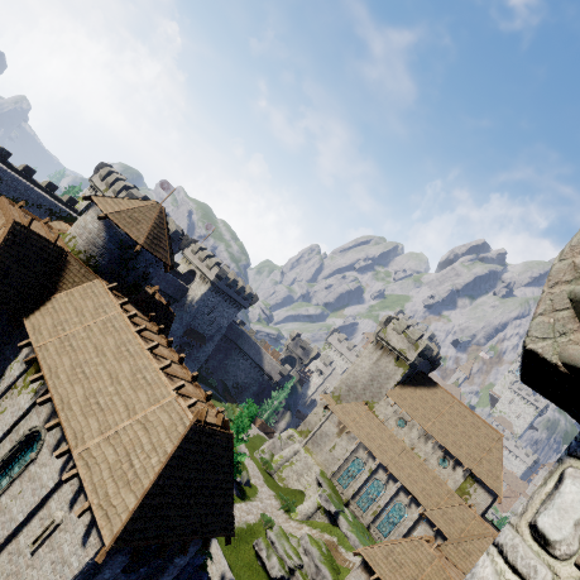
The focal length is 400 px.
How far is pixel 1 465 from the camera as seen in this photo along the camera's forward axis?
16.5 meters

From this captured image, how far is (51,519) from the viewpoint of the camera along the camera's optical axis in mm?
14257

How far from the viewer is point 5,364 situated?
62.8 ft

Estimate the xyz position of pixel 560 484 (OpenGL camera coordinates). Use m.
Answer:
(1.60, -1.14, -2.52)

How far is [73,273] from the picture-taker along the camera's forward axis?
21.0 m

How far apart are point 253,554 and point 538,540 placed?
3760 centimetres

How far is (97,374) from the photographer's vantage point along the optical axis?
16.9 meters

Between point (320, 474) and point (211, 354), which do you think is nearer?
point (320, 474)

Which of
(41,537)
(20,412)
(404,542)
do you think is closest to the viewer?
(41,537)

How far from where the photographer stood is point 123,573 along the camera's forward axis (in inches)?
608

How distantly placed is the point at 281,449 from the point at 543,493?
53870 mm

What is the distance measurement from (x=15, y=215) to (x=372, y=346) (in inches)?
1795

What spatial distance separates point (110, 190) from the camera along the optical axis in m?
48.9

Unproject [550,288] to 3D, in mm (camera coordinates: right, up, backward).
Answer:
(1717, 19, -2708)

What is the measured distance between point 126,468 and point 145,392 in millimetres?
2971

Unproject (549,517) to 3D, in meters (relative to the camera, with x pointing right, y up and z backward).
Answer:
(1.45, -1.27, -2.40)

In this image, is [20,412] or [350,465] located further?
[350,465]

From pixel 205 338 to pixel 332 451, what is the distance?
29081 millimetres

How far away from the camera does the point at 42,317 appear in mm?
19263

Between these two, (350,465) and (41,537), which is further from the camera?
(350,465)

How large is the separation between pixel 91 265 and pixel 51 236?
2.48 meters

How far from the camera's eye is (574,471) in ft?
8.17

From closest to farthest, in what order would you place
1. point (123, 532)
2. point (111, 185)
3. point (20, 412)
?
point (123, 532)
point (20, 412)
point (111, 185)
